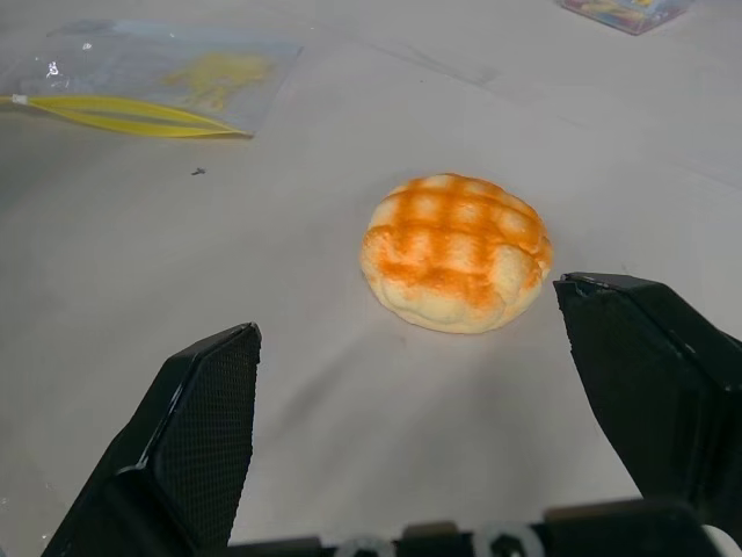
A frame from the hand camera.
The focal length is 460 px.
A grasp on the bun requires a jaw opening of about 86 millimetres.
